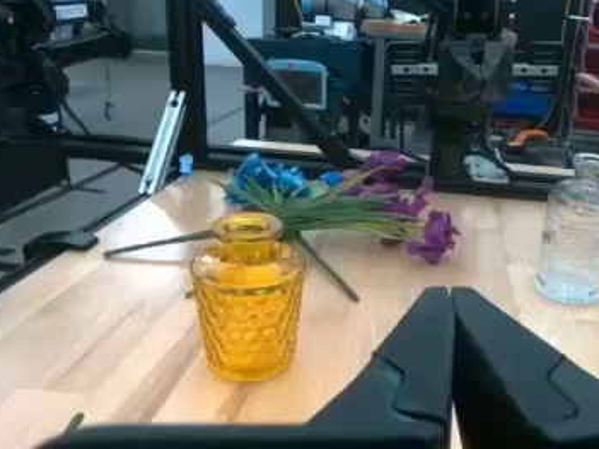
<question>How long would a straight line from point (574, 137) to point (396, 166) be?
Options: 138.0 inches | 29.1 inches | 300.6 inches | 63.4 inches</question>
<answer>138.0 inches</answer>
<question>Measure point (157, 149) to point (302, 398), straight line.
Options: 18.5 inches | 57.2 inches | 100.6 inches | 32.6 inches</question>
<answer>18.5 inches</answer>
<question>Is point (396, 166) or is point (354, 238) the farther one from the camera?
Options: point (354, 238) | point (396, 166)</question>
<answer>point (396, 166)</answer>
<question>Compared with point (302, 398), is point (157, 149) closer to the camera?
Options: Yes | No</question>
<answer>No</answer>
<question>Is it point (236, 296) or point (574, 137) that's closer to the camera?
Options: point (236, 296) | point (574, 137)</question>
<answer>point (236, 296)</answer>
<question>How far apart, point to point, are point (354, 238) and point (236, 296)?
Options: 10.4 inches | 14.6 inches | 20.6 inches | 7.4 inches</question>
<answer>10.4 inches</answer>
